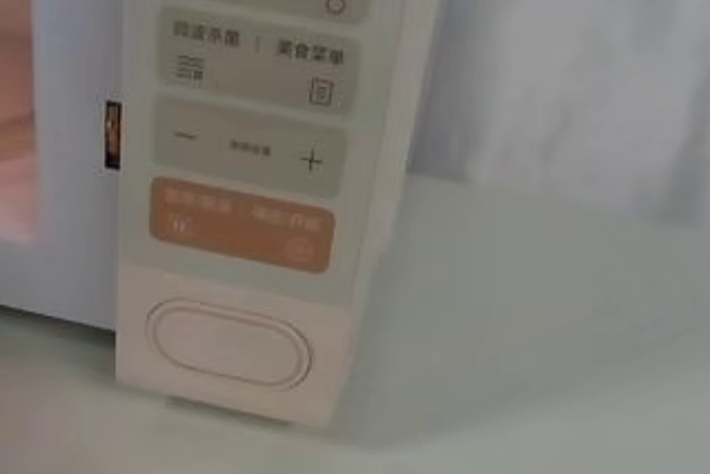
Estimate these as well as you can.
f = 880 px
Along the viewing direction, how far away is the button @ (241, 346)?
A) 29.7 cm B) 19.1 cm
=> A
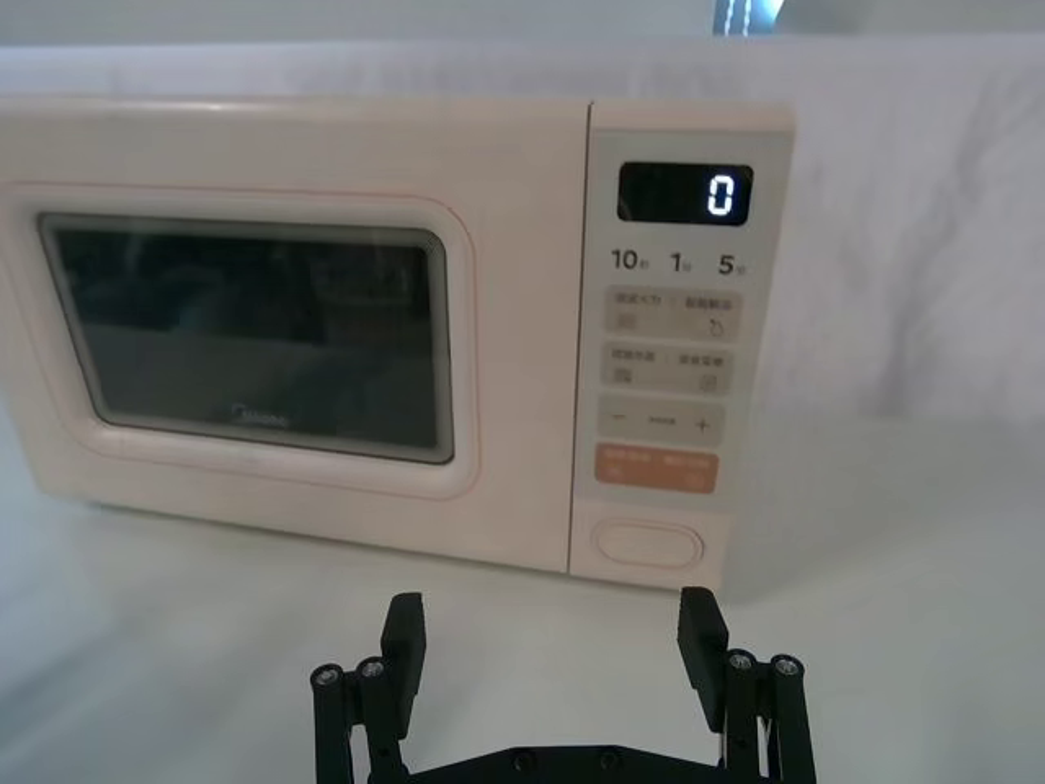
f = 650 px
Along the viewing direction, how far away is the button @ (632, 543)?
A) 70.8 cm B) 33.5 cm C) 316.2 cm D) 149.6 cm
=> B
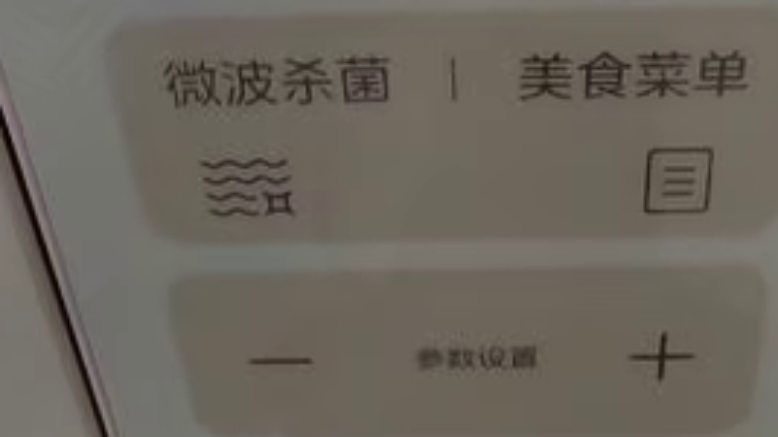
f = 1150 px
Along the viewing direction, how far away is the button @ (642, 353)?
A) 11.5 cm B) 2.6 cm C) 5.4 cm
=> A
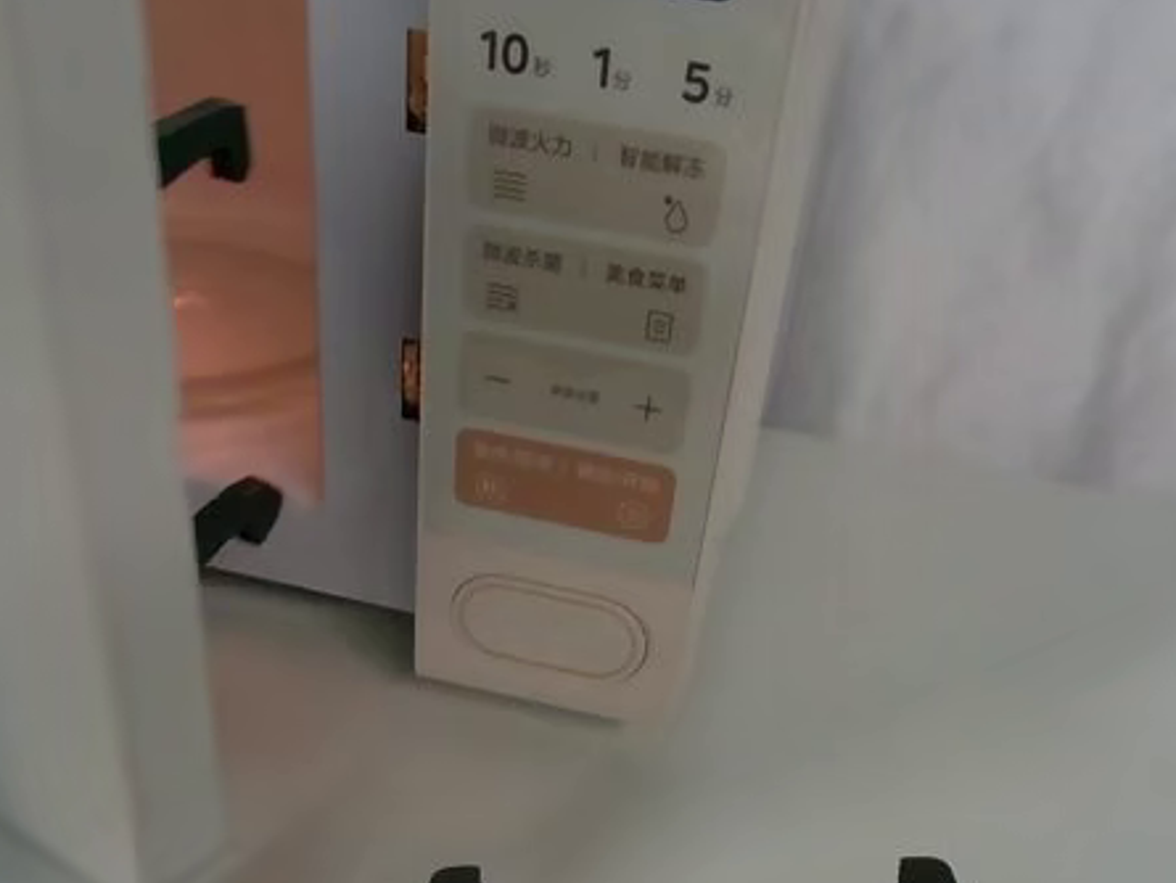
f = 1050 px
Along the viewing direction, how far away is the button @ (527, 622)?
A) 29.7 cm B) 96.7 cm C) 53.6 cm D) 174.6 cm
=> A
